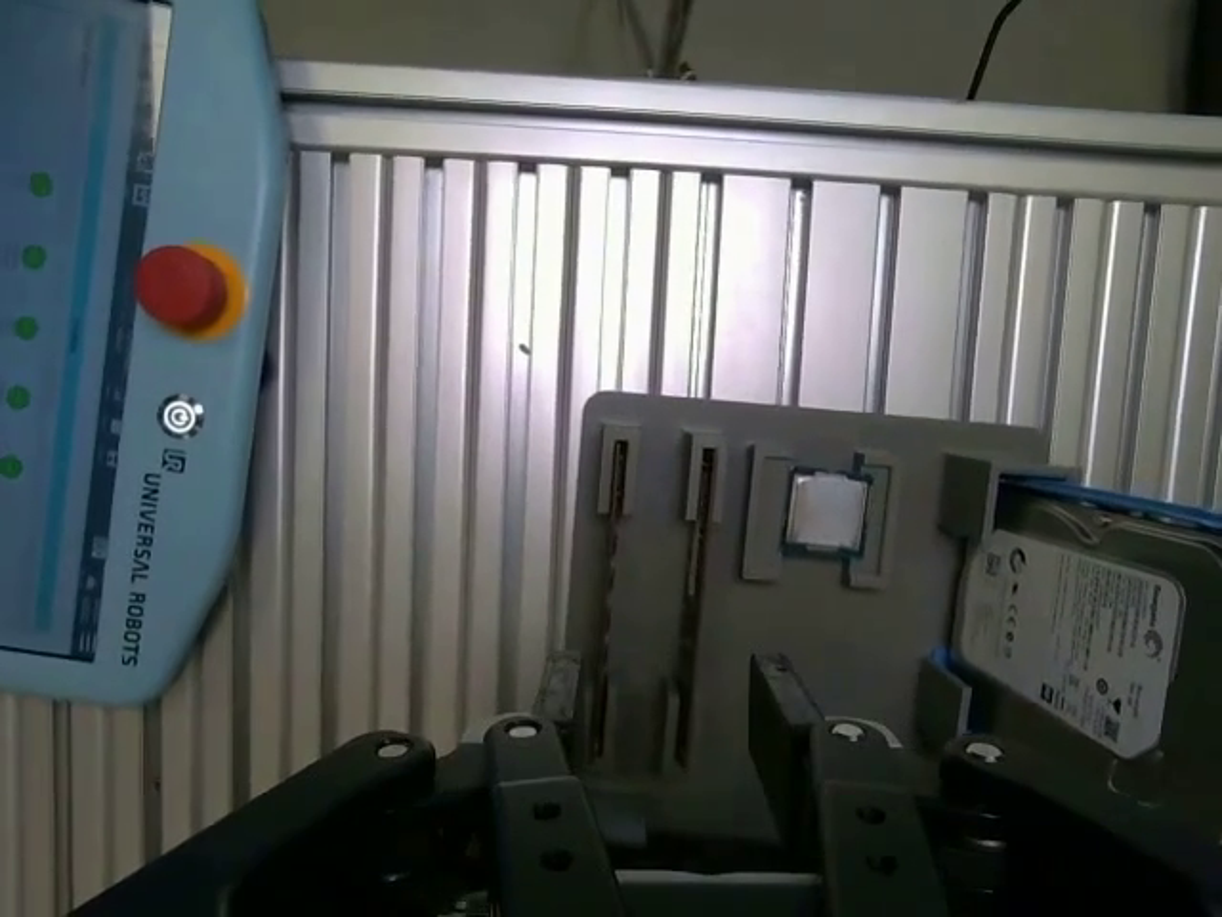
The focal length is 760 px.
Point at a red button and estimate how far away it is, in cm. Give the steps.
Position in the image: (180, 285)
Opposite edges: (181, 247), (181, 329)
Apparent span = 329 - 247 = 82 px
True span ≈ 2.9 cm
Distance from the camera = focal length * true span / apparent span = 760 * 2.9 / 82 = 26.9 cm
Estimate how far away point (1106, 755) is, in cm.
23.8
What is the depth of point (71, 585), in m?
0.302
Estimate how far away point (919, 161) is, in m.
0.326
